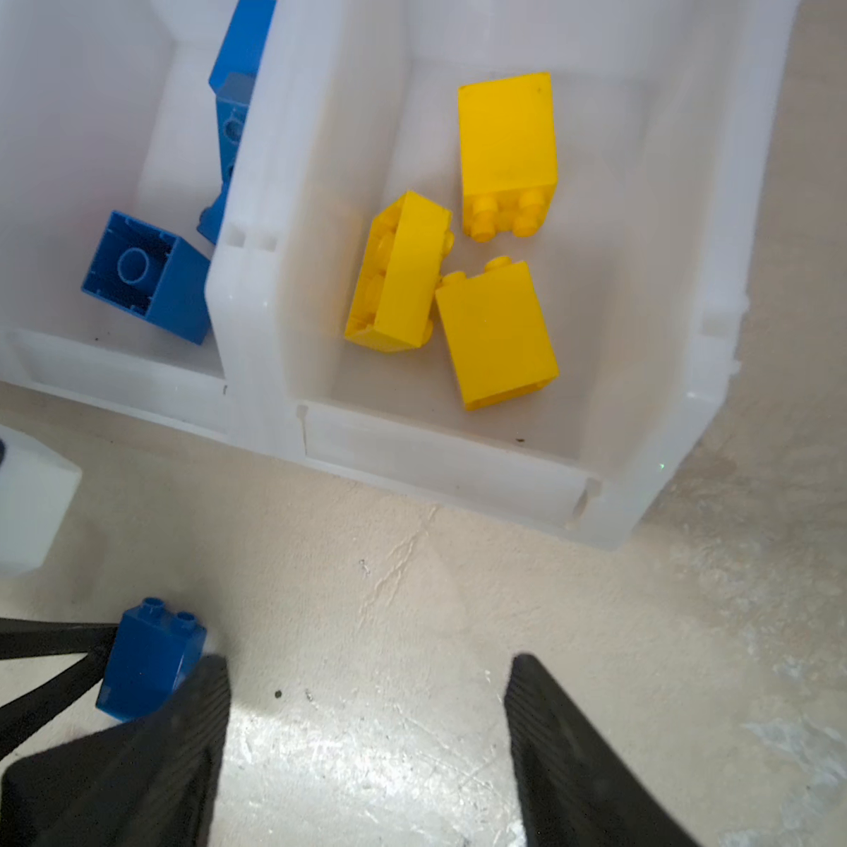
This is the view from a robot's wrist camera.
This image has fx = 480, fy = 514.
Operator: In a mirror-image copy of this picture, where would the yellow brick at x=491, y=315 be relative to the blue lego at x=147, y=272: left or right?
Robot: left
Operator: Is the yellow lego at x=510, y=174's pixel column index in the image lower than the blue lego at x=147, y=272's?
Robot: no
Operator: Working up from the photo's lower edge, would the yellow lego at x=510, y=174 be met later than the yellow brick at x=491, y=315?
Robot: yes
